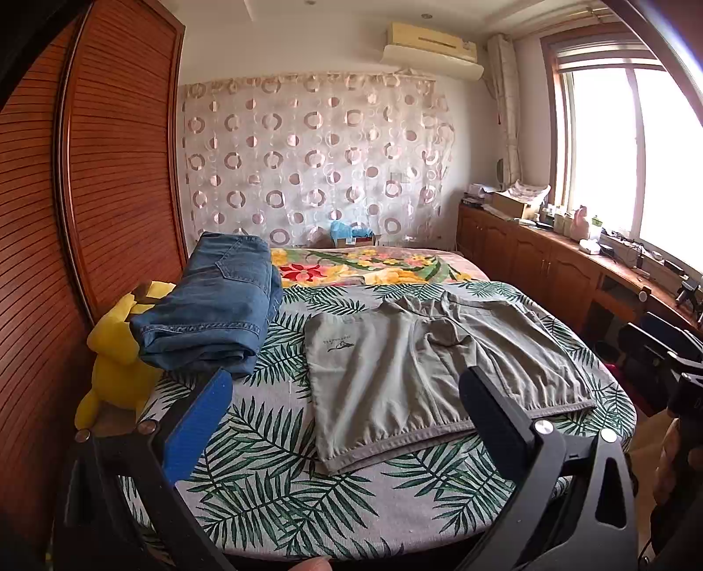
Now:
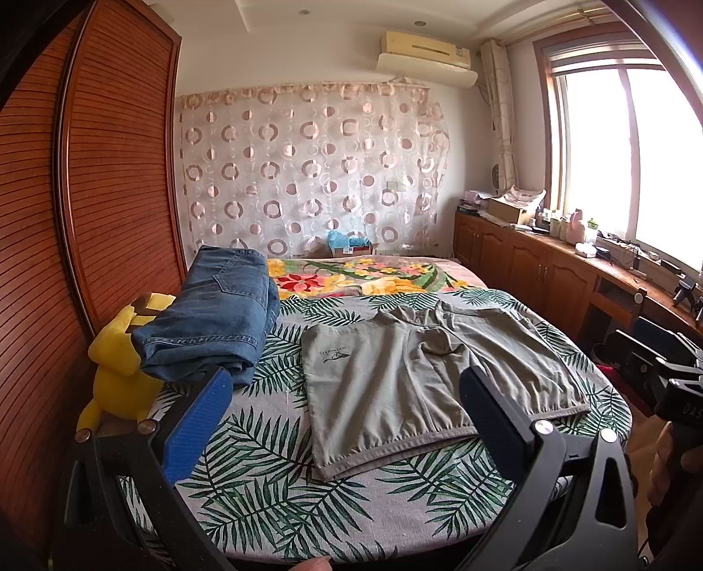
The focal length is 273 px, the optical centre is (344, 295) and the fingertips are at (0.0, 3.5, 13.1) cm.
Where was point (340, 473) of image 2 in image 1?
[345, 466]
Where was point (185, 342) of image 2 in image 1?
[185, 330]
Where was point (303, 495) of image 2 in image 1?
[306, 489]
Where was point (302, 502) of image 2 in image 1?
[305, 497]
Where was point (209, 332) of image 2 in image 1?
[210, 319]
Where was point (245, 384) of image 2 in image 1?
[246, 373]
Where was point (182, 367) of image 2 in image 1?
[181, 356]
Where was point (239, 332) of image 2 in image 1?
[241, 319]
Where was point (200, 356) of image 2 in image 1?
[200, 344]
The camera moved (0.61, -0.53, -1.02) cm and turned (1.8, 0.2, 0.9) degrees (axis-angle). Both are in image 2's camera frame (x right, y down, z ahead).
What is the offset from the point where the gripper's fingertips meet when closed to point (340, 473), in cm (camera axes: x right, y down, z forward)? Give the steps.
In image 1: (345, 466)
Lens distortion: too large to triangulate
Depth by eye ≈ 21.9 cm
Right of the camera ≈ -0.4 cm
Down from the camera ≈ 16.9 cm
Offset = (right, down, depth) - fingertips = (-0.4, 16.9, 21.9) - (0.0, 3.5, 13.1) = (-0.4, 13.4, 8.8) cm
Between the fingers? no
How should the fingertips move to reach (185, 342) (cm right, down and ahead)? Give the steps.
In image 1: (185, 330)
Lens distortion: too large to triangulate
Depth by eye ≈ 29.5 cm
Right of the camera ≈ -19.9 cm
Down from the camera ≈ 5.9 cm
Offset = (right, down, depth) - fingertips = (-19.9, 5.9, 29.5) - (0.0, 3.5, 13.1) = (-19.9, 2.4, 16.4) cm
Between the fingers? no
